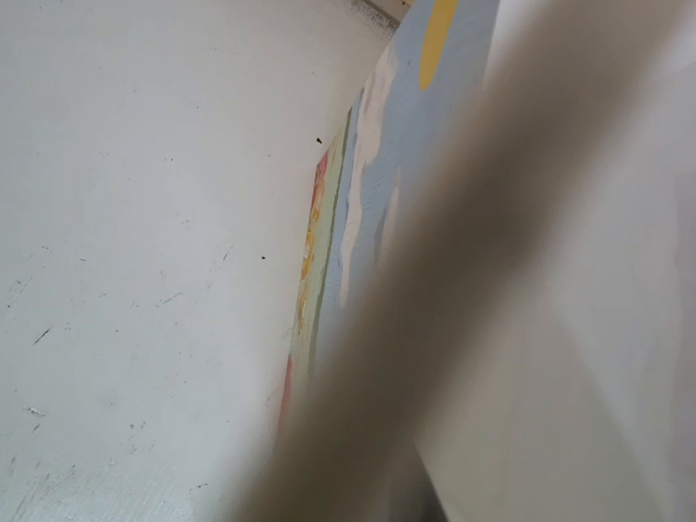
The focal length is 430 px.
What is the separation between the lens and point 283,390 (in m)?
0.338

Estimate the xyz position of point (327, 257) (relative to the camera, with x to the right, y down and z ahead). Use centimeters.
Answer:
(-0.9, -0.2, 19.2)

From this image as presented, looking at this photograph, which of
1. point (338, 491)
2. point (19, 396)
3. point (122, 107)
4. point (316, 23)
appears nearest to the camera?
point (338, 491)

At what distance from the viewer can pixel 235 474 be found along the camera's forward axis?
329 mm

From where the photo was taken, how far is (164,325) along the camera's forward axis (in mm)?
322

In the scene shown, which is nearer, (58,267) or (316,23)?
(58,267)

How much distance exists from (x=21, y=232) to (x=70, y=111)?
3.39 inches

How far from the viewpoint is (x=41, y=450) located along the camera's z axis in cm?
30.2

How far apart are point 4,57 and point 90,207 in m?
0.117

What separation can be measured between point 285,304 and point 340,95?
0.556 ft

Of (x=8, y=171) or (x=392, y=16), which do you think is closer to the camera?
(x=8, y=171)

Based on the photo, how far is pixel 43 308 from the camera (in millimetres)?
305

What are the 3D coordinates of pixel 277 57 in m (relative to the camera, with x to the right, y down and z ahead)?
(-0.058, -0.159, 0.350)

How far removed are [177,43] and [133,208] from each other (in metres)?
0.127

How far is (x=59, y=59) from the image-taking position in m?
0.314

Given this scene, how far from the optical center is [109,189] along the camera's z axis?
31.7 cm

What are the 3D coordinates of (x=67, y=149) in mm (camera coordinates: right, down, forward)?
(-201, -76, 313)

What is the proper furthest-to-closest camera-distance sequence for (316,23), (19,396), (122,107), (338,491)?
(316,23) → (122,107) → (19,396) → (338,491)

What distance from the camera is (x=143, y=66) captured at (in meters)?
0.327

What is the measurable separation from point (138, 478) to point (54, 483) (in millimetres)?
50

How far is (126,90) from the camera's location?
0.323 m

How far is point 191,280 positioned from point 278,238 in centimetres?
6.9
